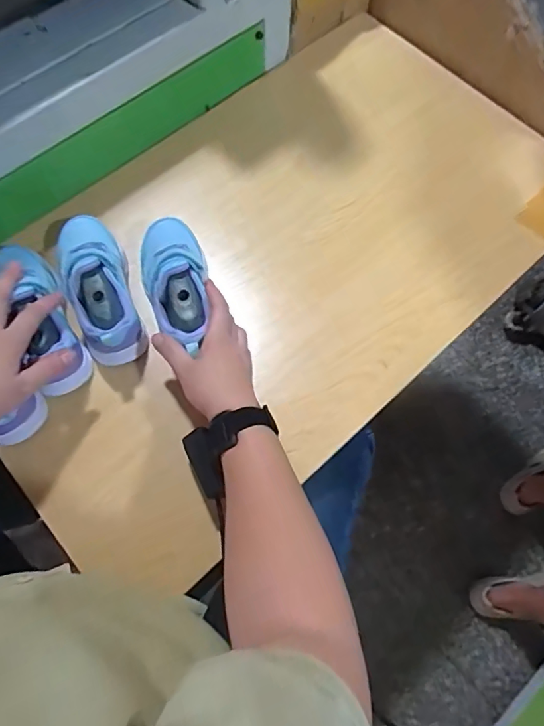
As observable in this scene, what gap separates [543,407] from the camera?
1.344m

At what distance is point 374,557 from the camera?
47.11 inches

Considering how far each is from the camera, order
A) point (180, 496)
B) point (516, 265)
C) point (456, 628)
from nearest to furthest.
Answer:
point (180, 496) → point (516, 265) → point (456, 628)

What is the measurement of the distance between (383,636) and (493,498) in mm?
427

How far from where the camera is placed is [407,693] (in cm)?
109.8

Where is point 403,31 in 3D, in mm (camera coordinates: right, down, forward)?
(208, -526, 780)

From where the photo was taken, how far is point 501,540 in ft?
3.913

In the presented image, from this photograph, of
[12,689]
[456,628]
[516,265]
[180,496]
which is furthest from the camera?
[456,628]

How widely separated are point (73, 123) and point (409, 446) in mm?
1086

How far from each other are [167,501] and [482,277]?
1.494 ft

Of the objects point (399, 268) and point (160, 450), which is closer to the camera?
point (160, 450)

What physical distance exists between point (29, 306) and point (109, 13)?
36.9 cm

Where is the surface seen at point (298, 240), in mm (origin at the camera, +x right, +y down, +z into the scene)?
(34, -155, 620)

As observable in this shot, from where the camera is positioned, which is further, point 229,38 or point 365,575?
point 365,575

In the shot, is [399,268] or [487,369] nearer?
[399,268]

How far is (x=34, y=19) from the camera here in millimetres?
569

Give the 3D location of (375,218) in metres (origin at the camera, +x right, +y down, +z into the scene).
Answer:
(0.136, -0.189, 0.644)

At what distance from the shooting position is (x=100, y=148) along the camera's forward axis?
621mm

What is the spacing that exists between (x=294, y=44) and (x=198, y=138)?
0.214m

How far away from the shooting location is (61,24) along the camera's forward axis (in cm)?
57.2

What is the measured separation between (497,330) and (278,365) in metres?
1.080

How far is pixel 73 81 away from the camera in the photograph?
547 millimetres

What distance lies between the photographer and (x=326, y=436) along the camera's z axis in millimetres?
535
